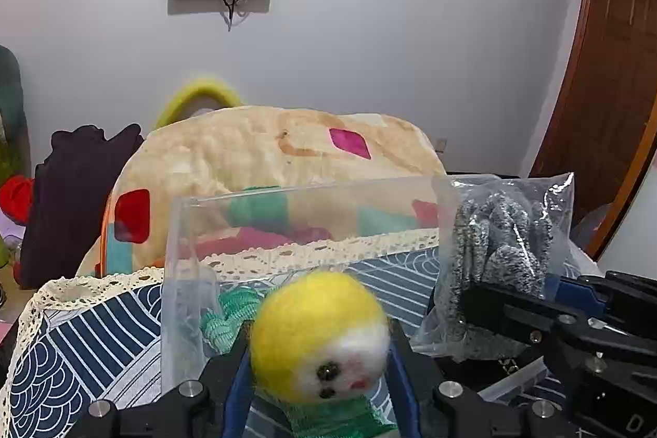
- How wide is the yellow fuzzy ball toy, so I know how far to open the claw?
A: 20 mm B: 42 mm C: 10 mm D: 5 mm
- B: 42 mm
